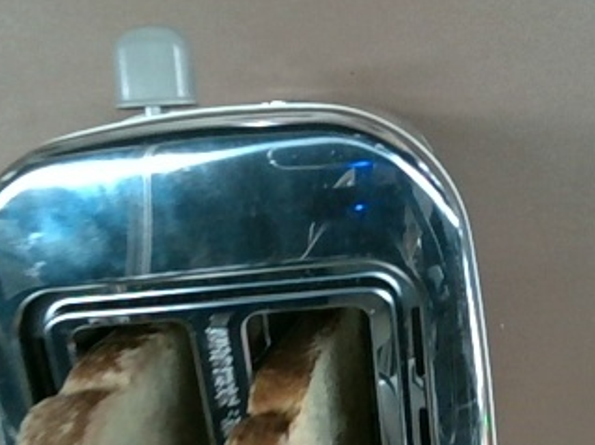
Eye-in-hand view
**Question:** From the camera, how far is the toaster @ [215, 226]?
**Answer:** Relative to the camera, the toaster @ [215, 226] sits at a depth of 7.9 inches.

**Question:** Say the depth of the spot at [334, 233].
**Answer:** Relative to the camera, the spot at [334, 233] sits at a depth of 7.7 inches.

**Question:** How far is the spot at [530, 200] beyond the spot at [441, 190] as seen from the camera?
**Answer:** Compared with the spot at [441, 190], the spot at [530, 200] is farther from the lens by 6.8 inches.

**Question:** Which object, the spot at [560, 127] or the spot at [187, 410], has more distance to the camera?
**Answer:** Of the spot at [560, 127] and the spot at [187, 410], the more remote from the camera is the spot at [560, 127].

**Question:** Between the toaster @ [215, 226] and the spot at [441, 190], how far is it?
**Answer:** Taking depth into account, the spot at [441, 190] and the toaster @ [215, 226] are 2.4 inches apart.

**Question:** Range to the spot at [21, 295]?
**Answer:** The distance between the lens and the spot at [21, 295] is 8.3 inches.

